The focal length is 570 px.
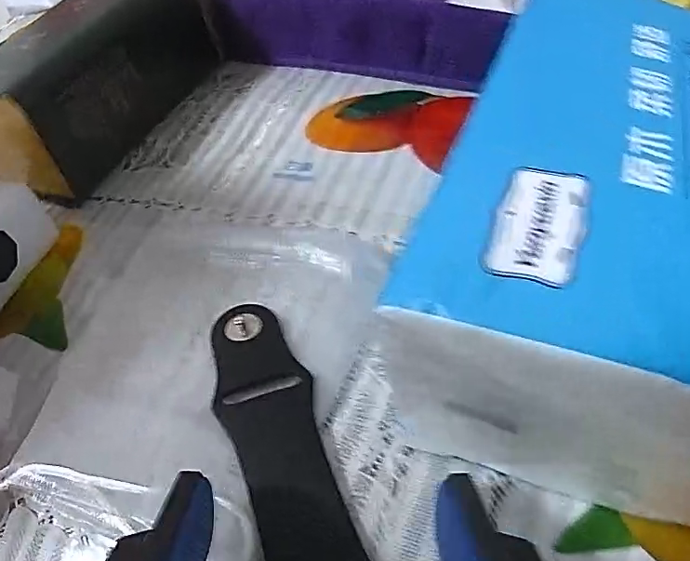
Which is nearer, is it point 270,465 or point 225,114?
point 270,465

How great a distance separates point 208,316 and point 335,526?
7.9 centimetres

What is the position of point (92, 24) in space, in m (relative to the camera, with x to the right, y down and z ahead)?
(-0.105, -0.112, 0.210)

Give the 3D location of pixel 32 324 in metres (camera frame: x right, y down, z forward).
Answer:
(-0.113, 0.014, 0.186)

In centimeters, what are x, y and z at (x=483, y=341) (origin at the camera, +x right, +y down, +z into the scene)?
(2.3, 1.0, 9.1)

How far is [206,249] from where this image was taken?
0.195 meters

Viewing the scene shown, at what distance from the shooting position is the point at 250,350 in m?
0.162

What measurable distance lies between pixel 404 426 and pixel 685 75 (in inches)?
4.56

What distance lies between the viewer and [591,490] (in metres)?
0.113

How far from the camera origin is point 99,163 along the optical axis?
22.9cm

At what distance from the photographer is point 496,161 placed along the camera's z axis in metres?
0.113

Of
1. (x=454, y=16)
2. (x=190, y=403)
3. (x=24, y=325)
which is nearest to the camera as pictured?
(x=190, y=403)

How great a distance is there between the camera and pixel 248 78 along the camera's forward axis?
0.270 m

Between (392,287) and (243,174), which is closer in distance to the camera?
(392,287)

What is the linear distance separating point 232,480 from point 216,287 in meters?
0.068

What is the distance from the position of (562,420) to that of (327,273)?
0.319 ft

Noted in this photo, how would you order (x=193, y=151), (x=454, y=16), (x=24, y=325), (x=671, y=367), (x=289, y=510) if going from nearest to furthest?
(x=671, y=367) < (x=289, y=510) < (x=24, y=325) < (x=454, y=16) < (x=193, y=151)

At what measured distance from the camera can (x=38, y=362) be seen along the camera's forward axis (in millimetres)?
173

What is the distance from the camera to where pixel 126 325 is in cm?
17.8

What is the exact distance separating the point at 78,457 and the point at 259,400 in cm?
5.7

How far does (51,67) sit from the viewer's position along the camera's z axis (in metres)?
0.195

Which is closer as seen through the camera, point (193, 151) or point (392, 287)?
point (392, 287)

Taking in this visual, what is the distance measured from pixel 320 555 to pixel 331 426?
3.5 centimetres
